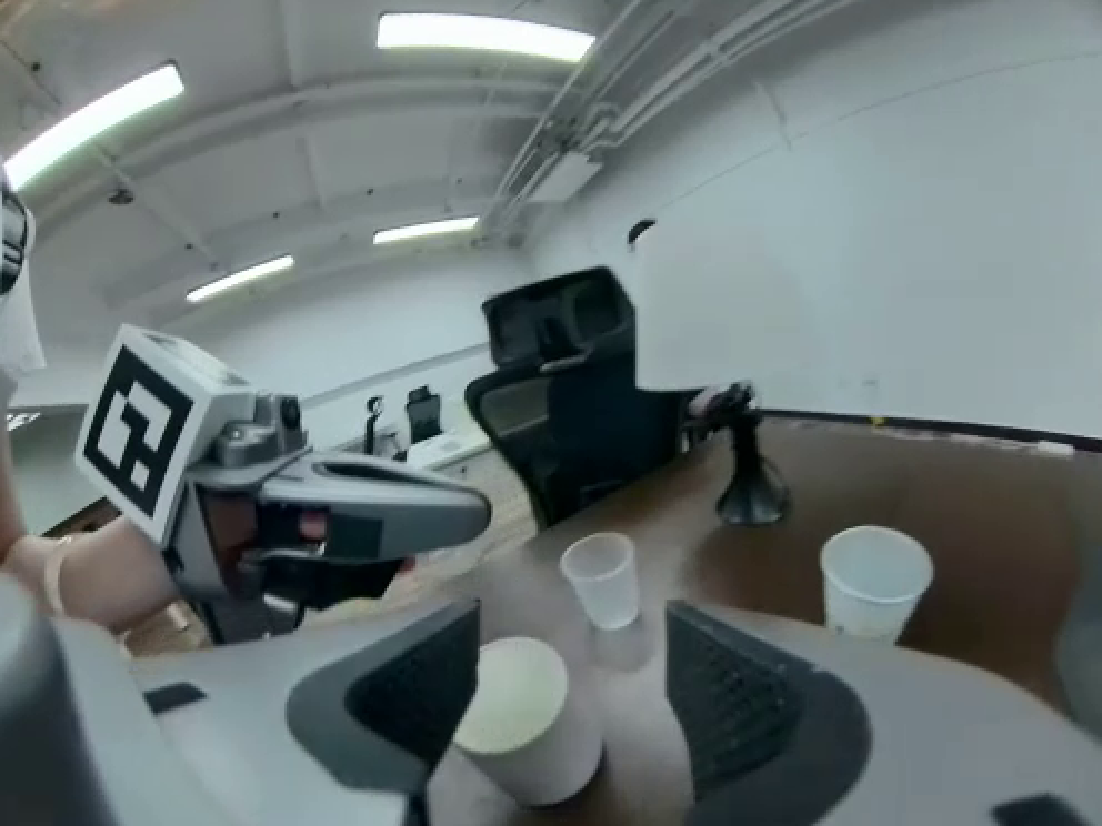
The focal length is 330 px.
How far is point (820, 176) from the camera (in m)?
1.539
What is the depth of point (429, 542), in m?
0.143
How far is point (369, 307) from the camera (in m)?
4.053
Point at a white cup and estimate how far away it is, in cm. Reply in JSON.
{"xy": [598, 567], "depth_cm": 33.7}
